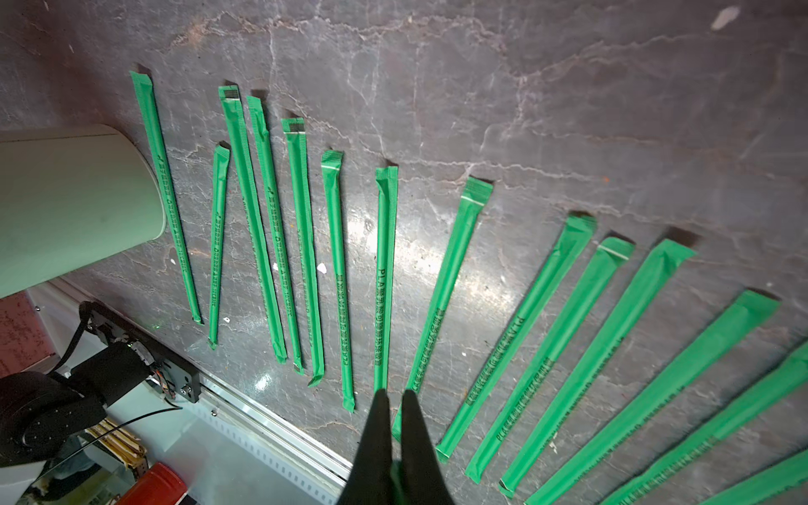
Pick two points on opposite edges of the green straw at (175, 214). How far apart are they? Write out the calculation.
Actual size ≈ 22.2 cm
Edge pixels: (140, 73), (200, 314)
Apparent size = sqrt((200 - 140)^2 + (314 - 73)^2) = 248 px
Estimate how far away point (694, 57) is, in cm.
11.2
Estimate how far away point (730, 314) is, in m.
0.14
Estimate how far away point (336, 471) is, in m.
0.35
